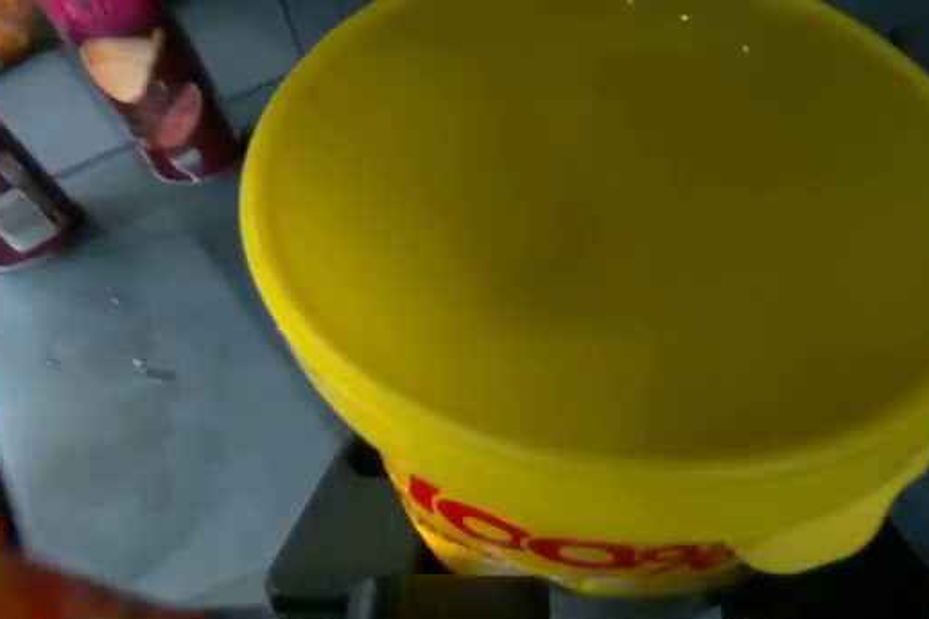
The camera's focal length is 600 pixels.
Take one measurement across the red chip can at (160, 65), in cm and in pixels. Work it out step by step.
Physical size ≈ 6.2 cm
Edge pixels: (110, 101), (190, 46)
Apparent size = sqrt((190 - 110)^2 + (101 - 46)^2) = 97 px
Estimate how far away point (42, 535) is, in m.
0.271
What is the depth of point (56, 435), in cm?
30.1
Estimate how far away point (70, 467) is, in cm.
29.0
